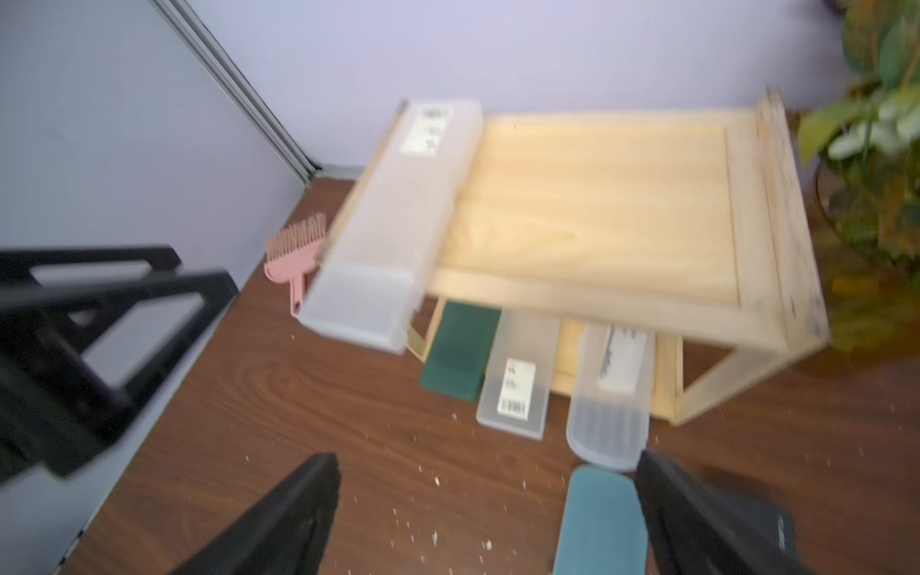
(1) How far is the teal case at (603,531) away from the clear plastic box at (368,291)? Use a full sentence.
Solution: The teal case at (603,531) and the clear plastic box at (368,291) are 30.5 cm apart.
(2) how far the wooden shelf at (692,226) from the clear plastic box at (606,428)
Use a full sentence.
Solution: The distance separating the wooden shelf at (692,226) and the clear plastic box at (606,428) is roughly 21.2 cm.
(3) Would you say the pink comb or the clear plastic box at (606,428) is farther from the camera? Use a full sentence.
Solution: Between the clear plastic box at (606,428) and the pink comb, the one that lies farther from the camera is the pink comb.
